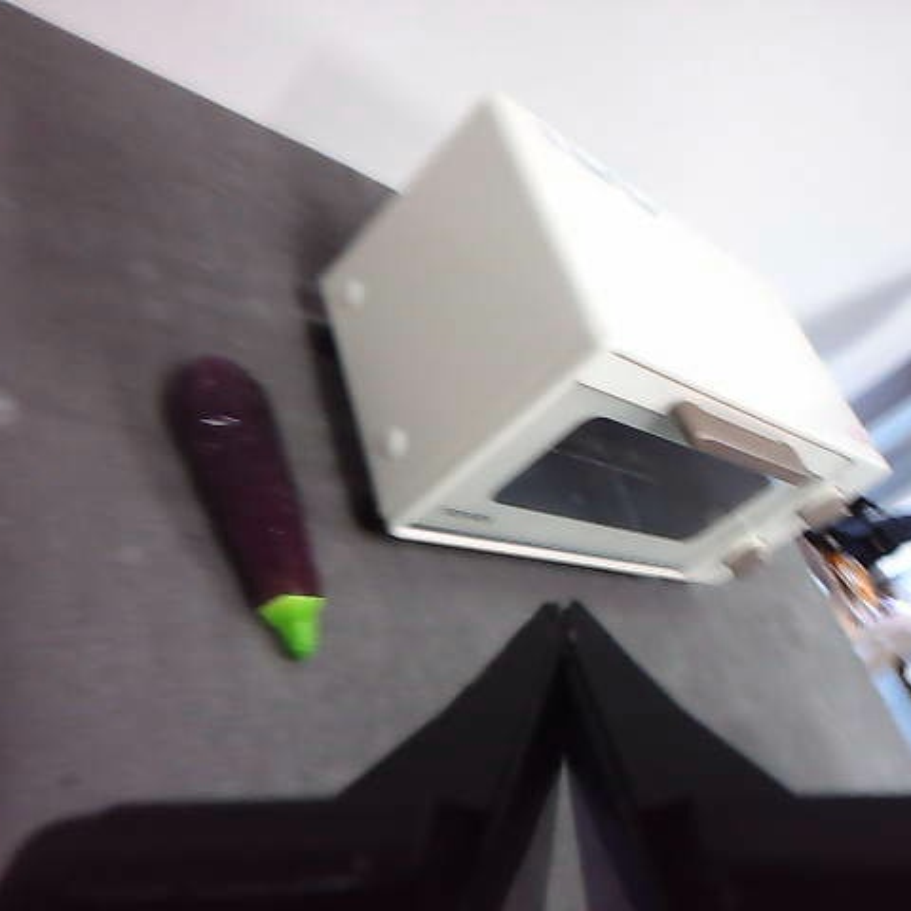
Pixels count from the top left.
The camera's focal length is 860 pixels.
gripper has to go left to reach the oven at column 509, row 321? Yes
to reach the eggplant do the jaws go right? No
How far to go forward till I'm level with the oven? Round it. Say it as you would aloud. Thirty-four centimetres
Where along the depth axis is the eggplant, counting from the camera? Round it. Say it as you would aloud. Forty-two centimetres
